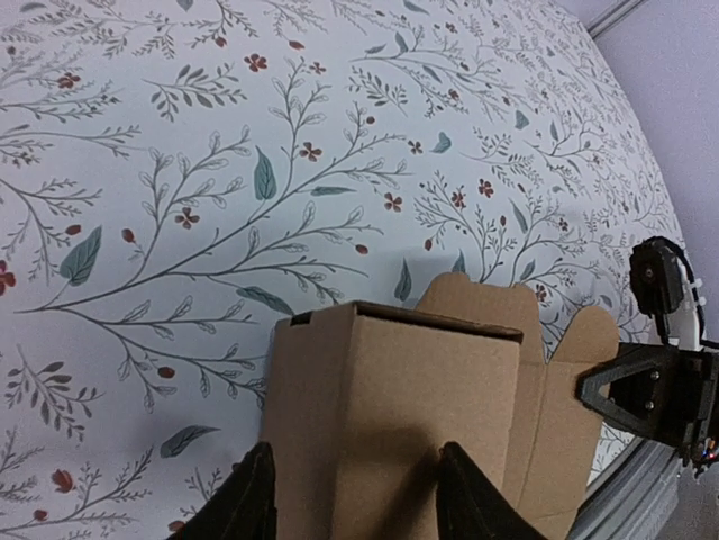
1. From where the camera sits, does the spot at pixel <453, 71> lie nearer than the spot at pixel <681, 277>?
No
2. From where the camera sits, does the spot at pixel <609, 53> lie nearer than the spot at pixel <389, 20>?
No
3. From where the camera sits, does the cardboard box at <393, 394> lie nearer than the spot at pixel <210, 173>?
Yes
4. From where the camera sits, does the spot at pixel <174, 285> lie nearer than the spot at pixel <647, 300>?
Yes
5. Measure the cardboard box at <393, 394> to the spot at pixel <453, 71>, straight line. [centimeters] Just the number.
32.4
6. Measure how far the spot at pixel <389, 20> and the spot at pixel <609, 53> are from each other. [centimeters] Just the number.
67.1
